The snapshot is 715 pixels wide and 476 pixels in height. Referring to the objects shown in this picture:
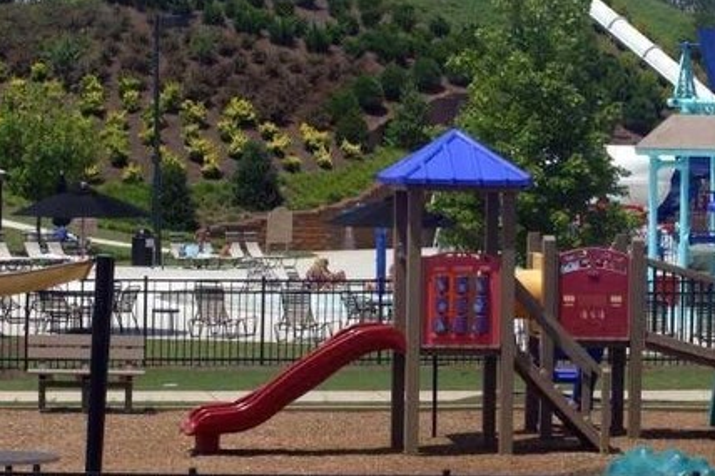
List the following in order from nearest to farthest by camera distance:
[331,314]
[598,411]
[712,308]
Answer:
[598,411] < [712,308] < [331,314]

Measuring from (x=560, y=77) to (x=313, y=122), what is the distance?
4007 cm

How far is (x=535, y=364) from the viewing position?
22.7 meters

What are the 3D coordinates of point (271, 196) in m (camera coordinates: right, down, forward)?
(-2.64, -1.28, 65.80)

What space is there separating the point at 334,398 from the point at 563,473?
6653 millimetres

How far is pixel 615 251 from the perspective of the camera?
2263 cm

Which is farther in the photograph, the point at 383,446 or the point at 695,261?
the point at 695,261

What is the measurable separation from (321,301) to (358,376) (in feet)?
29.1

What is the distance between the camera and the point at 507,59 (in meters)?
38.3

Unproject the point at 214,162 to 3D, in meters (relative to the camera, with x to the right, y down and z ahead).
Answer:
(-4.66, -2.45, 69.97)

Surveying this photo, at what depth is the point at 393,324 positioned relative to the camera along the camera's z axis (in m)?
21.8

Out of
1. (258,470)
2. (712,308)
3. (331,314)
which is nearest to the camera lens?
(258,470)

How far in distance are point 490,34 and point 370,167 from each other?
109 feet

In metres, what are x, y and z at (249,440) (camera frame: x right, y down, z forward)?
(-1.11, 2.08, 22.11)

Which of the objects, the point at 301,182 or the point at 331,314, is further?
the point at 301,182

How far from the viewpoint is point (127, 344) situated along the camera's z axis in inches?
955

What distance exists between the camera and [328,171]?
72.4m

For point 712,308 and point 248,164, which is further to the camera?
point 248,164

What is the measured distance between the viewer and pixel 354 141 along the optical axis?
75382 millimetres

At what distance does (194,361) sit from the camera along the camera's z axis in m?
29.5

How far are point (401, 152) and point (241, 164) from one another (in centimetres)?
916

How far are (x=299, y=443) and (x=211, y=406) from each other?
1.04 m

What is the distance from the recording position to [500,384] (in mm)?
21661
